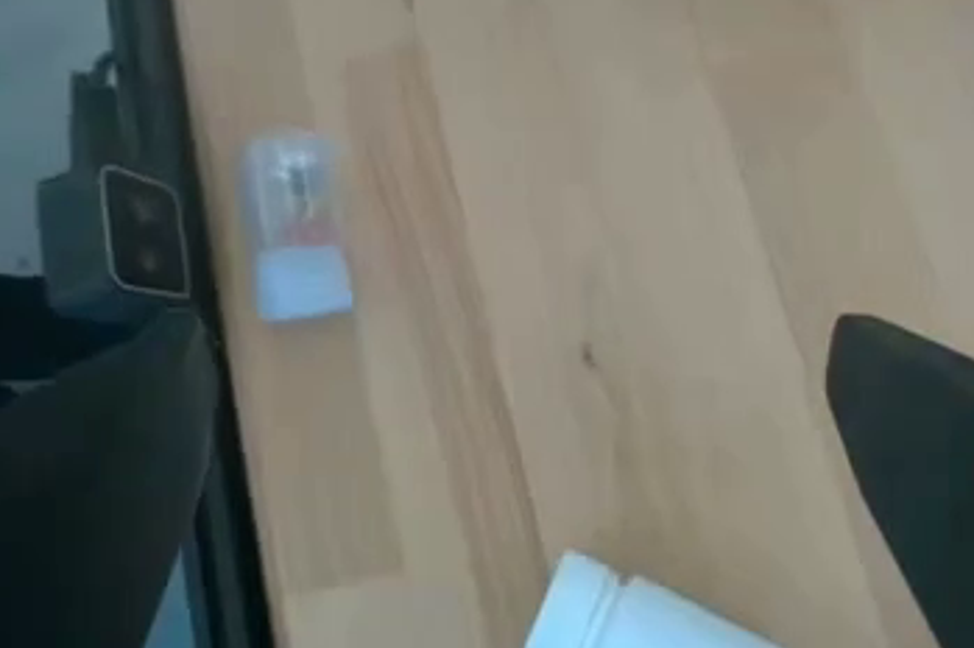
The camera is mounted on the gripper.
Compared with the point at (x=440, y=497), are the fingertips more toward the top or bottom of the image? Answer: top
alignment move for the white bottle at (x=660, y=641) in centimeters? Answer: 4.5 to the right and 14.5 down
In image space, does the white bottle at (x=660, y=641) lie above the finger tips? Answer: no
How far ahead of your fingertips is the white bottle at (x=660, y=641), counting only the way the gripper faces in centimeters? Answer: 9.2
